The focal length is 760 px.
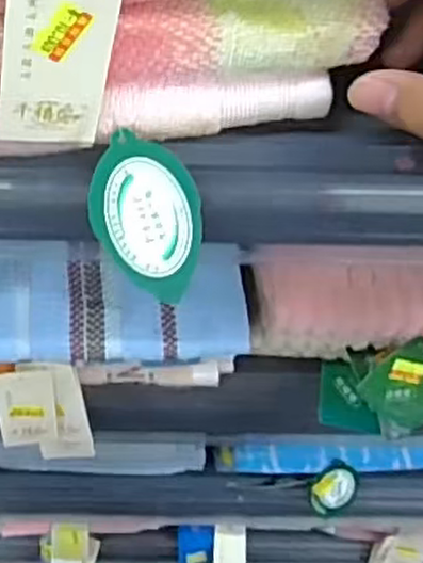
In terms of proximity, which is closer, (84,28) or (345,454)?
(84,28)

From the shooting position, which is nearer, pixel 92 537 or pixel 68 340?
pixel 68 340

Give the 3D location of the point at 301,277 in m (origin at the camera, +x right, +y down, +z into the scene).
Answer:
(0.050, -0.003, 0.446)

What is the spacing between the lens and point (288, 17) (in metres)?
0.260

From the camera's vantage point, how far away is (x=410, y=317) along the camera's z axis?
17.77 inches

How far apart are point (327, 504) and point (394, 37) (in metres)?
0.491

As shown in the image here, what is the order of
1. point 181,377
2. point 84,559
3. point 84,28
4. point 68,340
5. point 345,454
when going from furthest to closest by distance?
point 84,559, point 345,454, point 181,377, point 68,340, point 84,28

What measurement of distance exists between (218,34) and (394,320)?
24.2 centimetres

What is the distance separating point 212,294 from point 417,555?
23.18 inches

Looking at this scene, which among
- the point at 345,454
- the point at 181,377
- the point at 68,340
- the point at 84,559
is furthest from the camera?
the point at 84,559

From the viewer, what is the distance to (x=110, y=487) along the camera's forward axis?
0.749m

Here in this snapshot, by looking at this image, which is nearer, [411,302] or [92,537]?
[411,302]

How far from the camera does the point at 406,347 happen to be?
466 millimetres

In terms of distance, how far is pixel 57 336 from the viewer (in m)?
0.429

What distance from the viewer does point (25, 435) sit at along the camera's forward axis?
0.493 metres

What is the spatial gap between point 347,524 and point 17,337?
1.970ft

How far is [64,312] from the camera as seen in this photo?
428mm

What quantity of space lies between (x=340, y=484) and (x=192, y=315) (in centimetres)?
30.8

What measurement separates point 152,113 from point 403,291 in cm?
23.1

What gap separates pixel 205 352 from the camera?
448 mm

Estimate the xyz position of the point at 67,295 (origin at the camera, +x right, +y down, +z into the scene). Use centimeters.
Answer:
(-8.1, 0.8, 42.9)

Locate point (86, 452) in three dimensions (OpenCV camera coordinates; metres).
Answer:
(-0.083, 0.110, 0.512)

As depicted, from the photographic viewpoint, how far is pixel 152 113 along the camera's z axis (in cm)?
27.3
